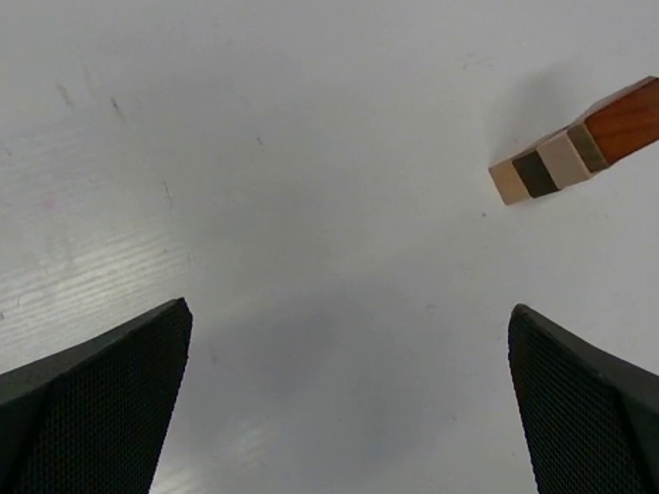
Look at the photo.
> How far back from the lens is pixel (x=281, y=103)?
361 mm
> Depth check: which is nearer the camera, the wood block tower located at (x=586, y=144) or pixel (x=567, y=414)?
pixel (x=567, y=414)
> Which is at a greater distance from the camera, pixel (x=419, y=202) or pixel (x=124, y=422)?
pixel (x=419, y=202)
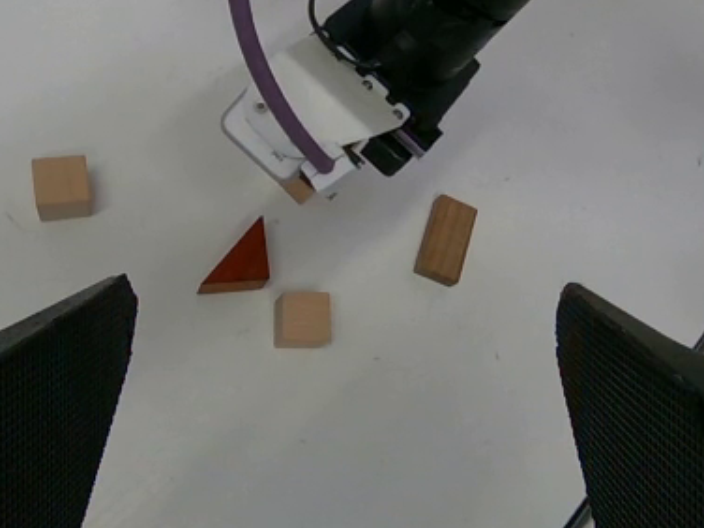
> How far back from the lens is the light brown bar located at (x=444, y=238)?
514 mm
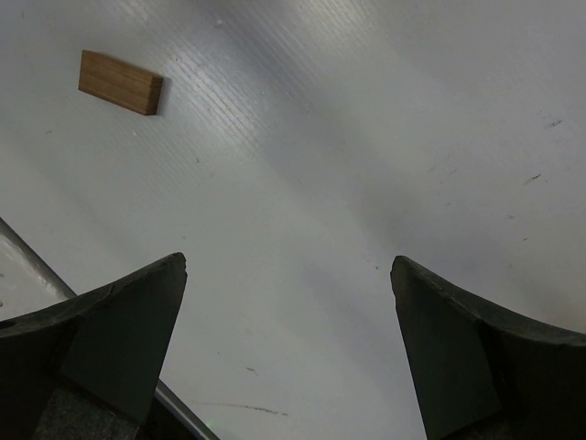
> How far back from the lens is pixel (x=87, y=401)?
83 mm
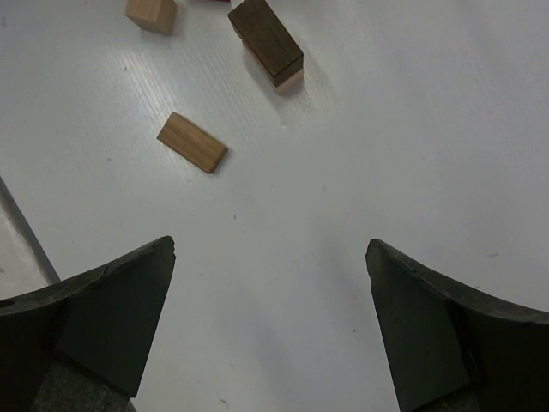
> How far back from the lens is the tan bar located at (x=192, y=142)?
310 mm
